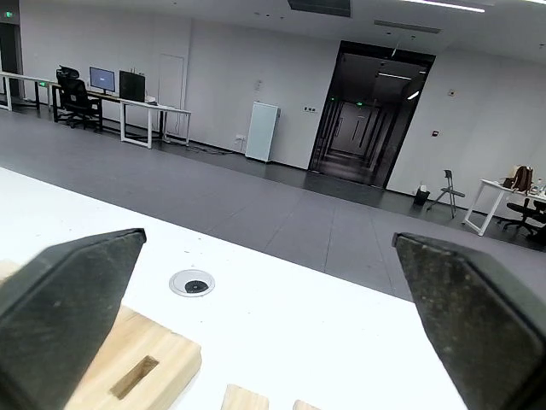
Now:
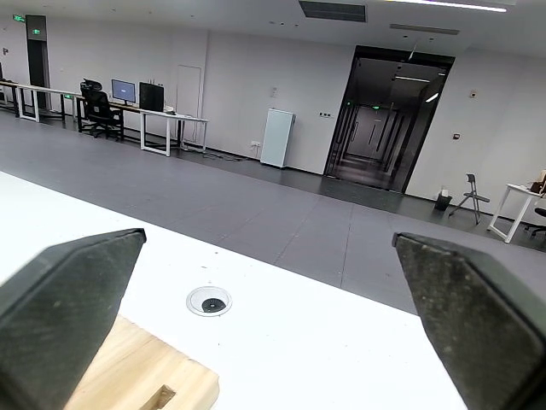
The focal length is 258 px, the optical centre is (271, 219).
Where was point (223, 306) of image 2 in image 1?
[206, 287]
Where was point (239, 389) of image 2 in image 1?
[221, 361]
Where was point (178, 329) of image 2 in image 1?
[161, 308]
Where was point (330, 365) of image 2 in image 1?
[308, 338]
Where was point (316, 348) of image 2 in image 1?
[295, 324]
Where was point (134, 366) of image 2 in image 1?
[117, 339]
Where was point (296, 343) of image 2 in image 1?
[276, 320]
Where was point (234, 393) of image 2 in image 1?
[216, 364]
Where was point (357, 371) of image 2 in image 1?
[333, 343]
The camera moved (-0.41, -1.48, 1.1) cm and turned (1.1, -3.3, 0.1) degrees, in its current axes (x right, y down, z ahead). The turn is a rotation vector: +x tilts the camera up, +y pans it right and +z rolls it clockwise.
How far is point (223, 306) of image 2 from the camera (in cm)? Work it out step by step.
Same point in image 1: (206, 287)
Lens distortion: small
Without the rotation = (206, 287) rotated by (-1.1, 3.3, -0.1) degrees = (221, 292)
Disparity in y = 292 - 306 = -14 px
Pixels from centre = 292 - 219 = 73 px
Depth = (focal length * move down - pixels from centre * move ahead) / disparity = (258 * (-1.48) - 73 * 1.1) / (-14) = (-381.84 - 80.3) / (-14) = -462.14 / (-14) = 33.0 cm
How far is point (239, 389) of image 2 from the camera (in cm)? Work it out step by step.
Same point in image 1: (221, 361)
Lens distortion: small
Without the rotation = (221, 361) rotated by (-1.1, 3.3, -0.1) degrees = (236, 366)
Disparity in y = 366 - 389 = -23 px
Pixels from centre = 366 - 219 = 147 px
Depth = (focal length * move down - pixels from centre * move ahead) / disparity = (258 * (-1.48) - 147 * 1.1) / (-23) = (-381.84 - 161.7) / (-23) = -543.54 / (-23) = 23.6 cm
